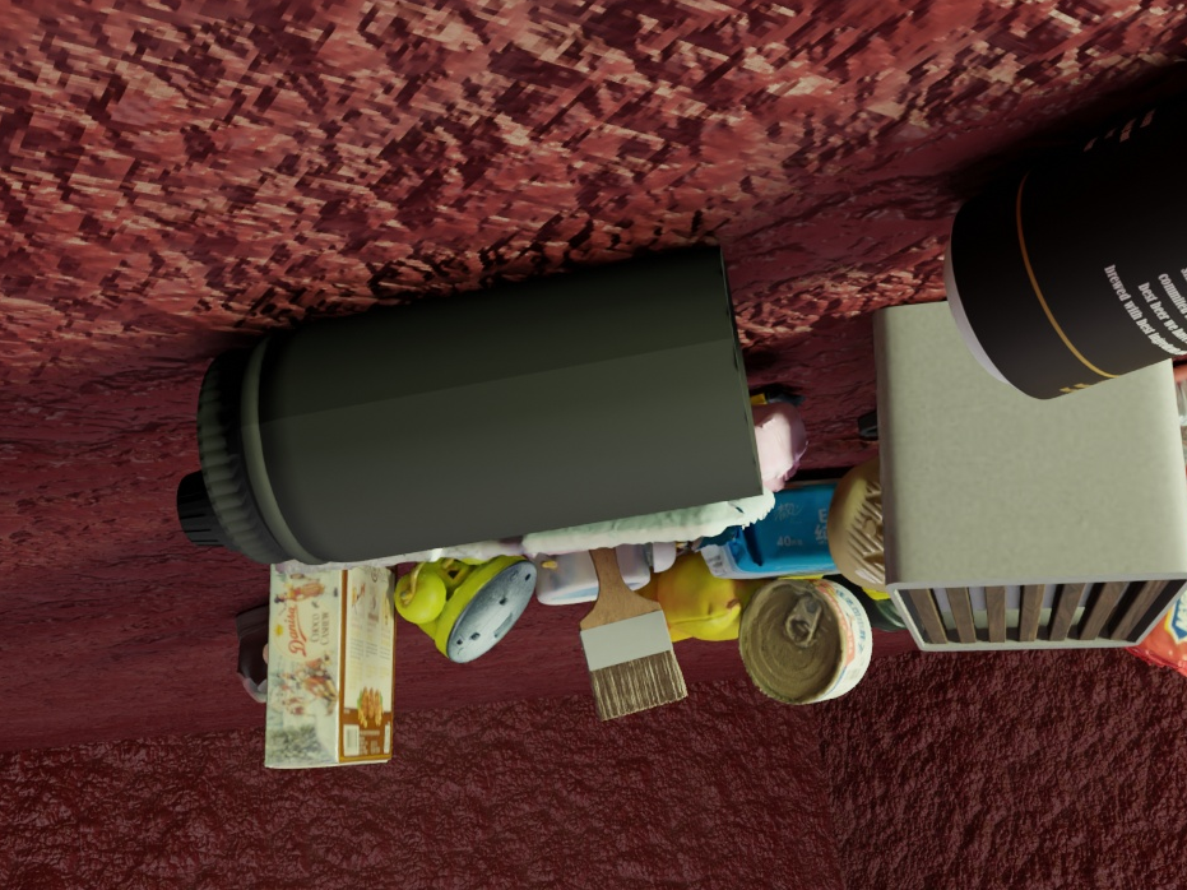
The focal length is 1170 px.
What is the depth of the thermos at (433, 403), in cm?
40.8
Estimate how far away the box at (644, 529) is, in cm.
50.1
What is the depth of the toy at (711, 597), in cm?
92.8
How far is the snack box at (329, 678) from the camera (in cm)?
69.1
